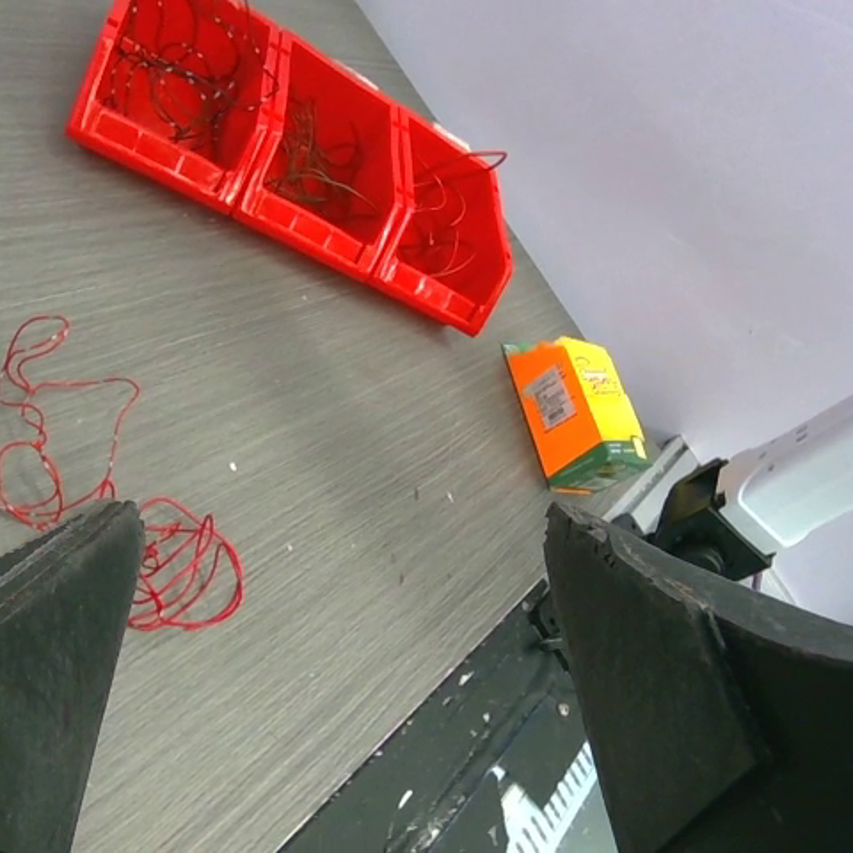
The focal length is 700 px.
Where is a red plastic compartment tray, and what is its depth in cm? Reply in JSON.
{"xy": [175, 61], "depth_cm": 57.1}
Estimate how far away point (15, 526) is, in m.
0.347
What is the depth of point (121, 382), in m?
0.421
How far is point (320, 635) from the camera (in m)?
0.422
